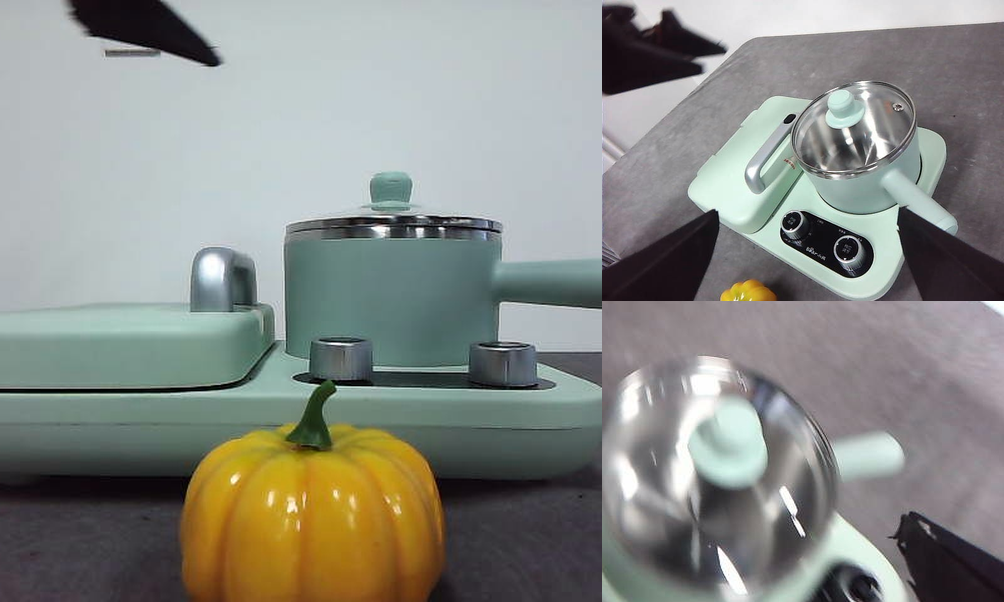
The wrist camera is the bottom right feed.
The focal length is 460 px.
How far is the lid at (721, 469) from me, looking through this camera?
26.8 cm
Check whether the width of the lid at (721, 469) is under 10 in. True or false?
True
